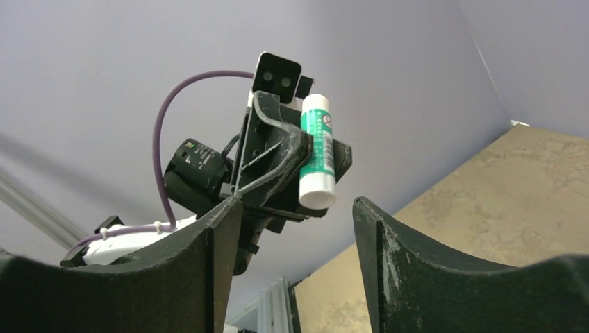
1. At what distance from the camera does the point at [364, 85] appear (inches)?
27.7 in.
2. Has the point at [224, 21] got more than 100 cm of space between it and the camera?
Nope.
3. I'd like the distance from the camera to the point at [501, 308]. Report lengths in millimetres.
55 mm.
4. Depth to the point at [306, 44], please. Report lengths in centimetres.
66.0 cm.
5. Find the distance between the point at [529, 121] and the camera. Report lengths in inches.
28.0 in.
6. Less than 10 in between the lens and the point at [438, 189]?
Nope.
